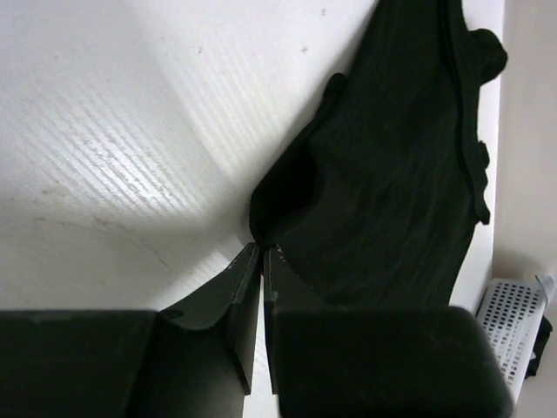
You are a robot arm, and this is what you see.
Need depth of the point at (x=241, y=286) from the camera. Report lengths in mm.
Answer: 96 mm from the camera.
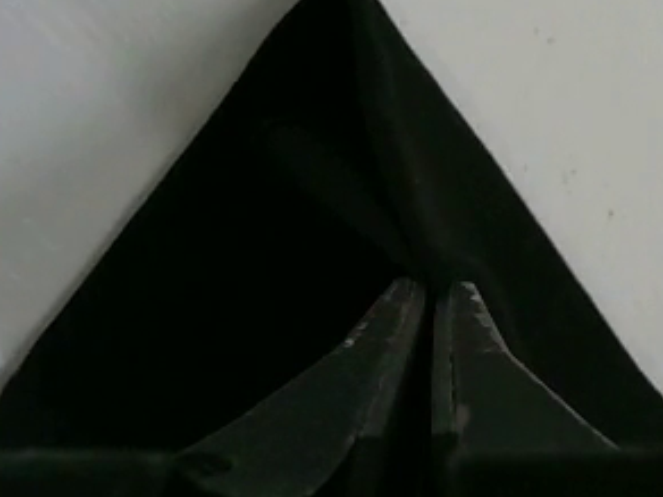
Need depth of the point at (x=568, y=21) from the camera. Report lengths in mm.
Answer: 373 mm from the camera.
